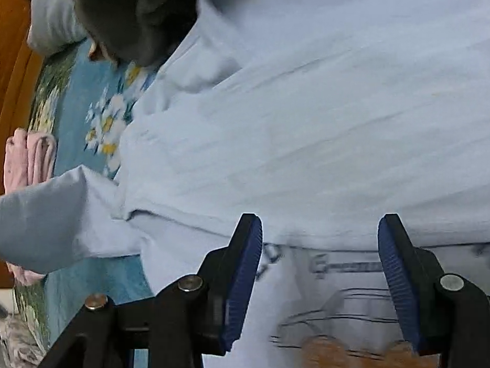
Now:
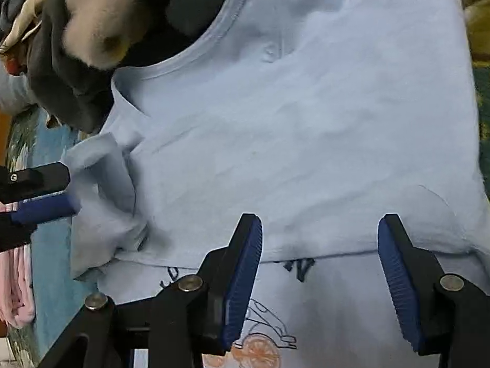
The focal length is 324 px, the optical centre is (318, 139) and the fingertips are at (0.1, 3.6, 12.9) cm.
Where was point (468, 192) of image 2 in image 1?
out of view
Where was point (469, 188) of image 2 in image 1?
out of view
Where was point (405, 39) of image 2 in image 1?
out of view
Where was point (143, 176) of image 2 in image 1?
[238, 116]
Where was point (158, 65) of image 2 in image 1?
out of view
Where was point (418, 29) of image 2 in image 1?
out of view
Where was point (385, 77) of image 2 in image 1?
out of view
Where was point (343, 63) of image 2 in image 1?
out of view
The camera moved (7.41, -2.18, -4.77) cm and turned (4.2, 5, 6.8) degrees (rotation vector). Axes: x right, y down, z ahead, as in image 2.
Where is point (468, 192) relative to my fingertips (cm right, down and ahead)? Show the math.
Same point in image 1: out of view, so can't triangulate
Depth by eye: about 12.1 cm
Right of the camera: about 6.1 cm
Down from the camera: about 2.2 cm
Offset = (right, down, depth) - fingertips = (6.1, 2.2, 12.1) - (0.1, 3.6, 12.9) = (6.0, -1.4, -0.8) cm
Between the fingers? no
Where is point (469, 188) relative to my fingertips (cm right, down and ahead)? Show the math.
Same point in image 1: out of view, so can't triangulate
Depth by eye: about 12.2 cm
Right of the camera: about 6.2 cm
Down from the camera: about 2.0 cm
Offset = (right, down, depth) - fingertips = (6.2, 2.0, 12.2) - (0.1, 3.6, 12.9) = (6.1, -1.6, -0.7) cm
Between the fingers? no
